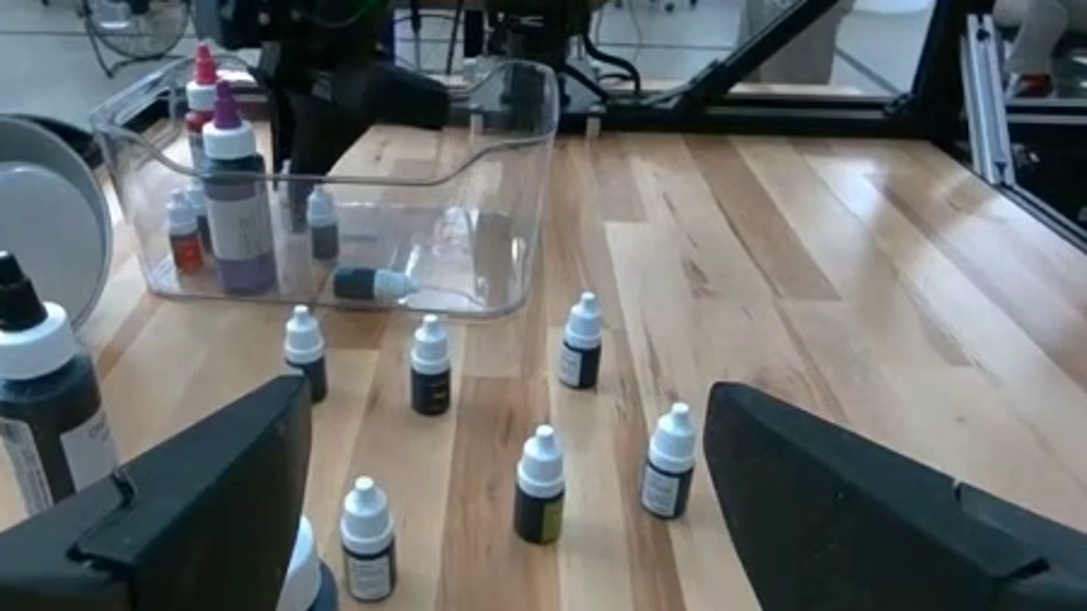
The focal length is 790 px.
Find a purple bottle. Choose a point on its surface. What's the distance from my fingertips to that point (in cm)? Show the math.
Where the fingertips would meet: at (525, 420), depth ≈ 11.0 cm
Purple bottle: at (235, 194), depth ≈ 43.1 cm
Forward = object depth − fingertip depth = 43.1 − 11.0 = 32.1 cm
Right of the fingertips ≈ -13.0 cm
Down from the fingertips ≈ -6.8 cm
Straight-line distance = √(forward² + right² + down²) = √(32.1² + (-13.0)² + (-6.8)²) = 35.3 cm
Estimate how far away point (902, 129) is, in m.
0.719
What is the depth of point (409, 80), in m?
0.436
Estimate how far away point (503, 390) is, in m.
0.382
